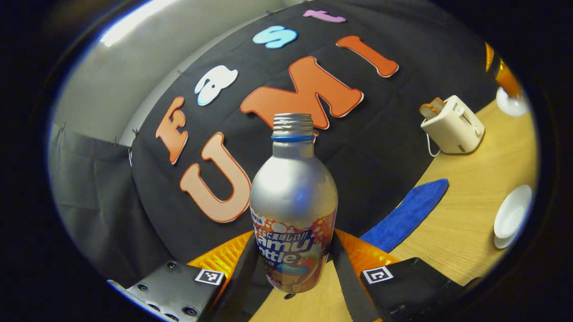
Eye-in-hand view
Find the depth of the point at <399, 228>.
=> ~31.0 cm.
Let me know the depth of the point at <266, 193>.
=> ~9.4 cm.
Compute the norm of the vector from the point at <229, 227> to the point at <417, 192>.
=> ~64.5 cm.
